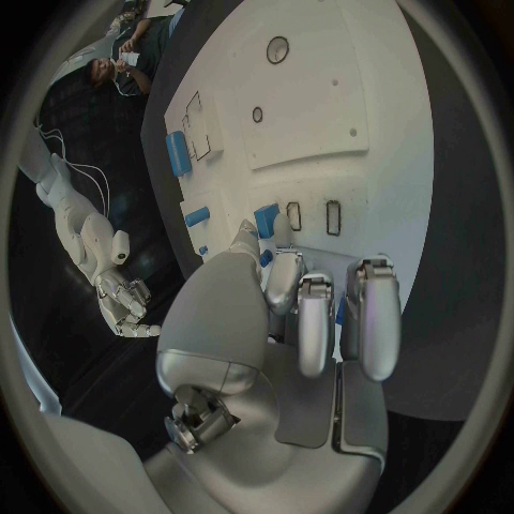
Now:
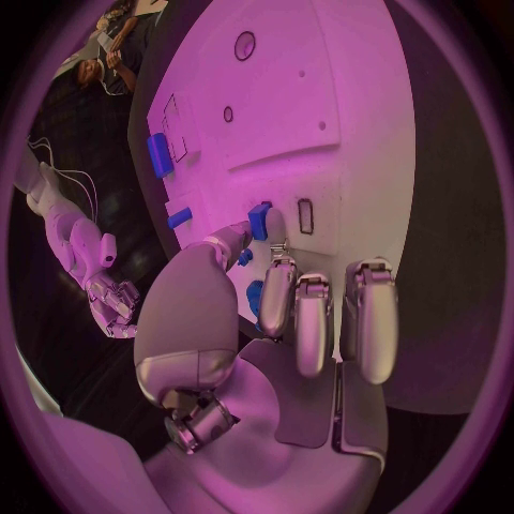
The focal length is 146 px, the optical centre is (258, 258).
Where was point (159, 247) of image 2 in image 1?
[168, 248]
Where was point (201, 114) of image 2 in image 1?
[226, 113]
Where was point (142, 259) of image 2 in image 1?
[150, 259]
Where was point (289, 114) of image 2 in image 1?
[321, 118]
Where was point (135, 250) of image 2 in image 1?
[143, 249]
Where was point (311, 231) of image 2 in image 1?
[337, 233]
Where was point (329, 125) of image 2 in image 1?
[359, 132]
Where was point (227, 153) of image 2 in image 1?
[254, 153]
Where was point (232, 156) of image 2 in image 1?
[260, 156]
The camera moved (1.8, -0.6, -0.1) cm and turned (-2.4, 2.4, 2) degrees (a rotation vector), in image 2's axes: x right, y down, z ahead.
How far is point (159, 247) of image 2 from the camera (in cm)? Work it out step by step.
In image 1: (168, 248)
Lens distortion: too large to triangulate
Depth by eye ≈ 109.7 cm
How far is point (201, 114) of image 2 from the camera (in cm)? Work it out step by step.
In image 1: (226, 113)
Lens distortion: too large to triangulate
Depth by eye ≈ 12.5 cm
